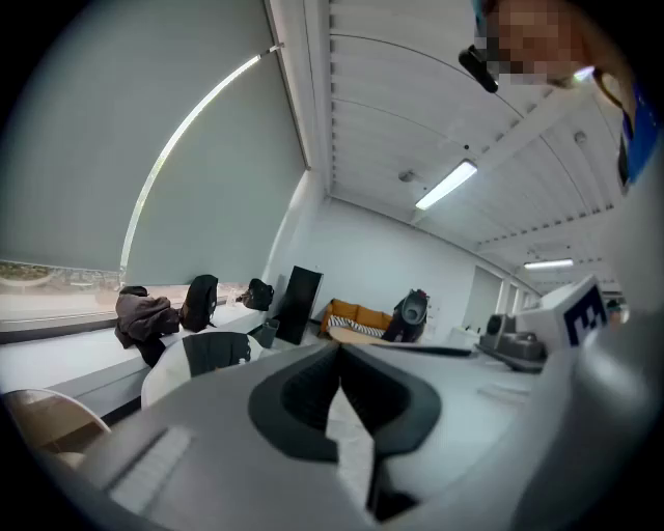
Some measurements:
Let me check the distance from point (301, 281) to the orange sofa at (353, 314). 1.46 meters
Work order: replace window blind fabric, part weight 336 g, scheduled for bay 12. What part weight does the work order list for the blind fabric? The work order lists a part weight of 336 g.
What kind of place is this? An indoor office or workspace
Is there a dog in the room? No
I'm trying to tell which is farther from the camera, the orange sofa at (353, 314) or point (223, 335). the orange sofa at (353, 314)
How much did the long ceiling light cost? I can't tell the price of the light from a photo.
